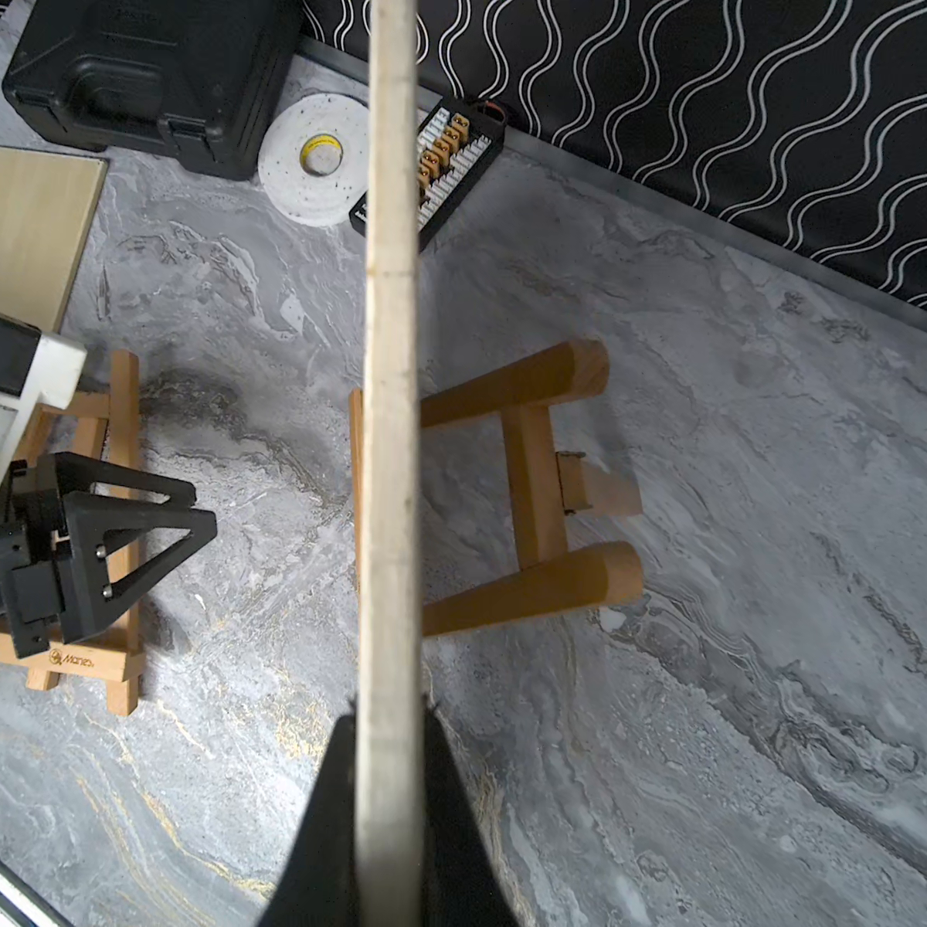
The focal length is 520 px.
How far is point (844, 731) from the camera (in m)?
0.38
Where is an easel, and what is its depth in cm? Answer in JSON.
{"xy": [110, 658], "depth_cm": 37.9}
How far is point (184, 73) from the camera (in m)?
0.45
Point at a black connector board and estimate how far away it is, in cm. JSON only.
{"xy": [460, 137], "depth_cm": 46.3}
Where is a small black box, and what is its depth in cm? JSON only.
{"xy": [146, 75], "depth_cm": 44.8}
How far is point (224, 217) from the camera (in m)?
0.49
